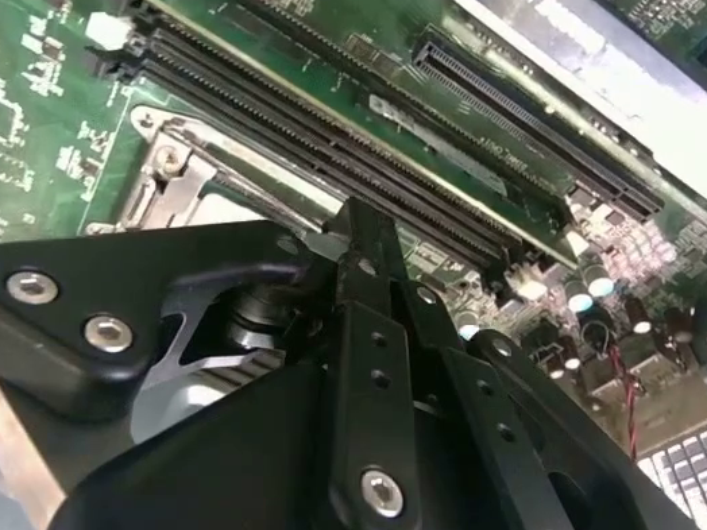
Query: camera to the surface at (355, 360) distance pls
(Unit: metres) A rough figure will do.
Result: 0.08 m
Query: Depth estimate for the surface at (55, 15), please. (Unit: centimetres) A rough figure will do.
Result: 15 cm
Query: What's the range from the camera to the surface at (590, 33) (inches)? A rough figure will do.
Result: 3 in
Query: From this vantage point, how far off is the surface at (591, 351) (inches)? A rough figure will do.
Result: 9 in
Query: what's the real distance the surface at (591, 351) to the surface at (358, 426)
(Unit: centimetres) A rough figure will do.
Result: 18 cm
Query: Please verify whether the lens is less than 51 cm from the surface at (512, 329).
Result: Yes
